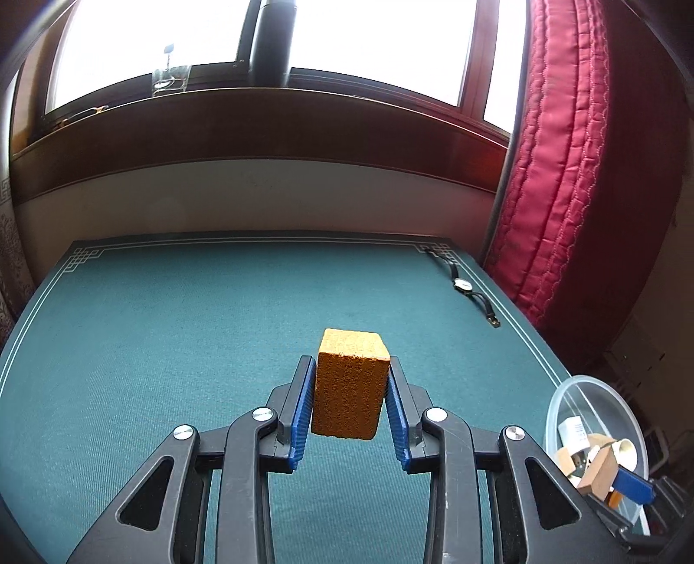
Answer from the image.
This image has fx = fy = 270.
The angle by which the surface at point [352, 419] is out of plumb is 30 deg.
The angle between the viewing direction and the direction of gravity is 55 deg.
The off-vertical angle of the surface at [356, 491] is 90 deg.
